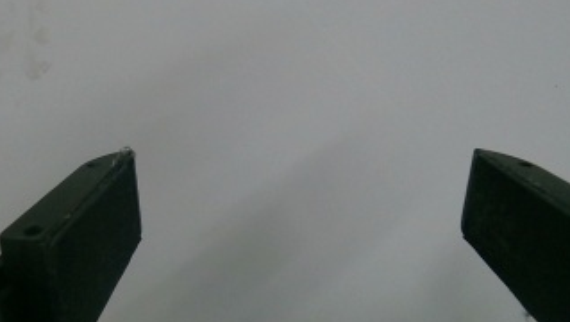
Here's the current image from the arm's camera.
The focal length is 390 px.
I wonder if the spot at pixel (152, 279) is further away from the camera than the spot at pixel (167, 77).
No
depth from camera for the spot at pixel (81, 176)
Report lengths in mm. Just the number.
79
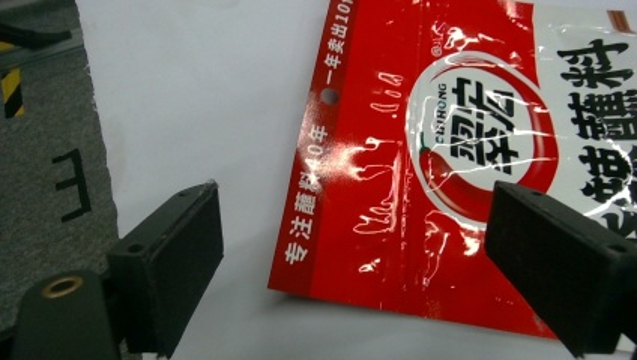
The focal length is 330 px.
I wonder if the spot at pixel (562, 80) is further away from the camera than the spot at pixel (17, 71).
No
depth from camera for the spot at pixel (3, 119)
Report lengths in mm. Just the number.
857
